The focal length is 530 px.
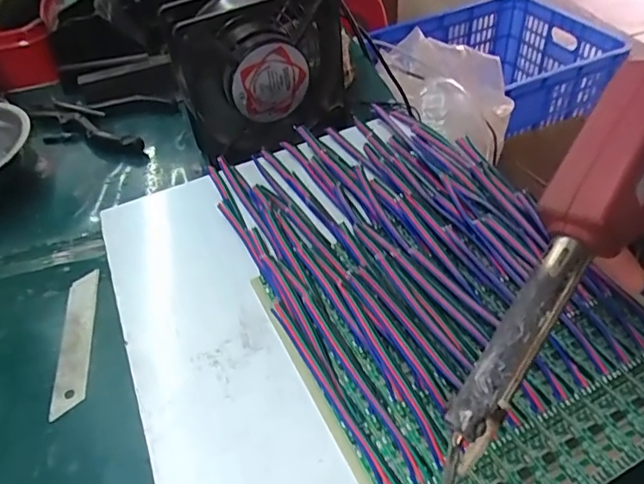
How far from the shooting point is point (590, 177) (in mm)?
196

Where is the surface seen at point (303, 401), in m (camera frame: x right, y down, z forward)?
(-0.009, 0.071, 0.238)

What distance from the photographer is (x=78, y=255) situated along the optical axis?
36.0 cm

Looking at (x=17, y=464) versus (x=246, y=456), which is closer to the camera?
(x=246, y=456)

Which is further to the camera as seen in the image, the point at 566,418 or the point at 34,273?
the point at 34,273

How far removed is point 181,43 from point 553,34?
127.2 cm

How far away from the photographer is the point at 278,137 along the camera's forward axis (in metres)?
0.424

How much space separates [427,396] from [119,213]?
0.725 ft

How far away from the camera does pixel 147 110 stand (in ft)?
1.570

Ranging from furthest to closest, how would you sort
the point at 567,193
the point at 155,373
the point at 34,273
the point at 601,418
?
the point at 34,273, the point at 155,373, the point at 601,418, the point at 567,193

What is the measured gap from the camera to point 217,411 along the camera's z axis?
0.786ft

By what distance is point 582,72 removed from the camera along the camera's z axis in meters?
1.175

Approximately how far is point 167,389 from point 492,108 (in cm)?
69.5

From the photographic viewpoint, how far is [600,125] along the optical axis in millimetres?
205

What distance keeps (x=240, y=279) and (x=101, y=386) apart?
98mm

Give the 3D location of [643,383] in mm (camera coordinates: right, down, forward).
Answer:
(138, 61, 232)

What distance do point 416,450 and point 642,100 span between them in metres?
0.163

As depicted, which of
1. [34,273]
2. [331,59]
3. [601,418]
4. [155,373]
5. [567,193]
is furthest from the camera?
[331,59]

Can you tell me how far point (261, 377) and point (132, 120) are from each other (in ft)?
1.048

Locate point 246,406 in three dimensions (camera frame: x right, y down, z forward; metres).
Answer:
(-0.034, 0.074, 0.240)

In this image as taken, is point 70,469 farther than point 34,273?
No

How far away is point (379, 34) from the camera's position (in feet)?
4.473

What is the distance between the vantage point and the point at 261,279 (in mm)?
288
